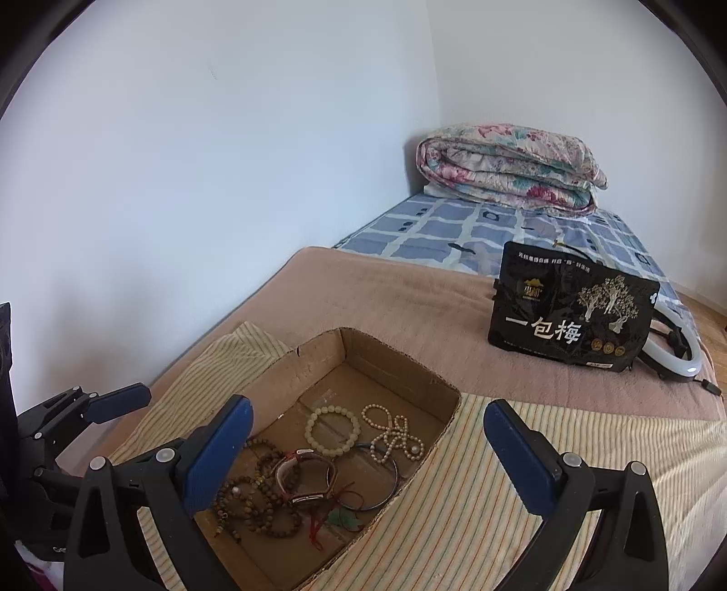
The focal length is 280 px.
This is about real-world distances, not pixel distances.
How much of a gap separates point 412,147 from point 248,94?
0.803 metres

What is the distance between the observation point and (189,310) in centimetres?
41.1

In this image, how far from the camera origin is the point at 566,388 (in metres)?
0.284

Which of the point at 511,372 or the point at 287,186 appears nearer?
the point at 511,372

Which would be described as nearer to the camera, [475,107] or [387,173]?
[387,173]

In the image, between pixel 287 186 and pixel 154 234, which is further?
pixel 287 186

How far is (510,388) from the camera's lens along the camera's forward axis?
0.300 m

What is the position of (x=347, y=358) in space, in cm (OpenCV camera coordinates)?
(-2.1, 5.2, 34.3)

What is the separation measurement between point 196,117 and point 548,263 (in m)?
0.550

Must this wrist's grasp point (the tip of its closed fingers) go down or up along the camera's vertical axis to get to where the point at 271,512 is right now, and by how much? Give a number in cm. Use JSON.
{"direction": "down", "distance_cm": 14.3}

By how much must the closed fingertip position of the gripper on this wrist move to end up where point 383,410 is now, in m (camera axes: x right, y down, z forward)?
(0.019, 0.066, 0.162)

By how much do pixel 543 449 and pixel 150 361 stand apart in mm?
502

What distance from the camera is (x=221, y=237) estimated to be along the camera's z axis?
432 millimetres

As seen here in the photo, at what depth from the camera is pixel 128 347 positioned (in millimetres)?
317

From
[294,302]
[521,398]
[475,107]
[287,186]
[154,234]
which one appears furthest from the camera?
[475,107]

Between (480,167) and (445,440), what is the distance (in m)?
0.962

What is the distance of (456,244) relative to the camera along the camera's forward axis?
0.623 m

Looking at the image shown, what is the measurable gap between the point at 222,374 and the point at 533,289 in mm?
428

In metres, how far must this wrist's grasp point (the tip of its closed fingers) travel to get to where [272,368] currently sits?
0.180

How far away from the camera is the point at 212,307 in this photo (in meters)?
0.452

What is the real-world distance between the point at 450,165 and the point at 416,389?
3.049 ft

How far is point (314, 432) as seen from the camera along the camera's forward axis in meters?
0.276

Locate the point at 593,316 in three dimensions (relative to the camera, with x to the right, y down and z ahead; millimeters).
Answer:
(289, 1, 268)

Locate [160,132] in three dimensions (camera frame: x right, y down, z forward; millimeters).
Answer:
(-304, -272, 260)

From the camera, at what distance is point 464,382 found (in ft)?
1.044

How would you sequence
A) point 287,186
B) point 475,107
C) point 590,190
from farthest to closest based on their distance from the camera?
1. point 475,107
2. point 590,190
3. point 287,186

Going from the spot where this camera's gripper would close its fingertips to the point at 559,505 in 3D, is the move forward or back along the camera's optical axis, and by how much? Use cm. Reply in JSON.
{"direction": "back", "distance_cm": 8.3}
